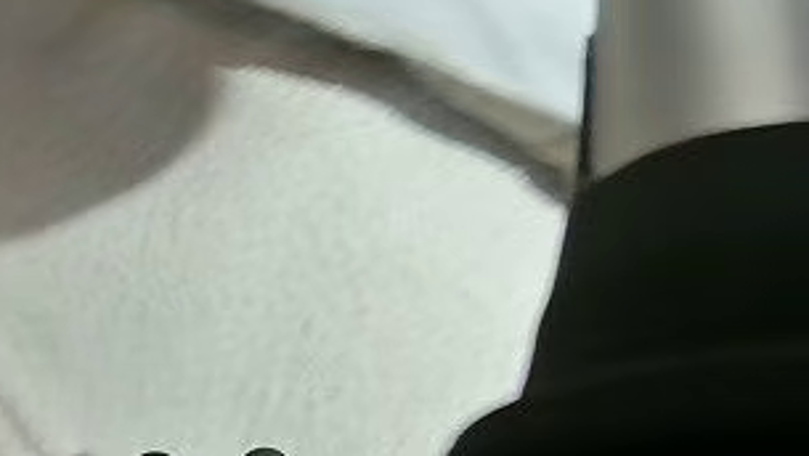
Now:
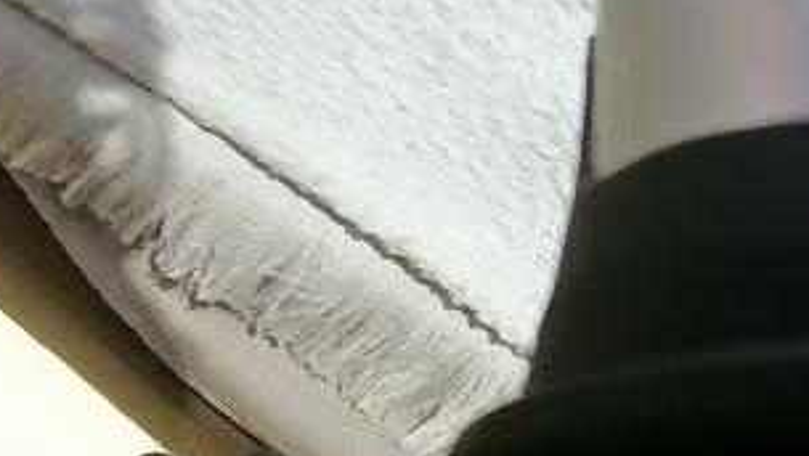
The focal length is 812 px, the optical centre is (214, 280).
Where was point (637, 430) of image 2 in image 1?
on the gripper
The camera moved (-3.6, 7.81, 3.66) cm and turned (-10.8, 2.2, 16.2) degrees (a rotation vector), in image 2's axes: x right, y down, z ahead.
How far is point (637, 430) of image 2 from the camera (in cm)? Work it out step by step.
Same point in image 1: it moves with the camera, so can't triangulate
Depth by eye ≈ 4.9 cm
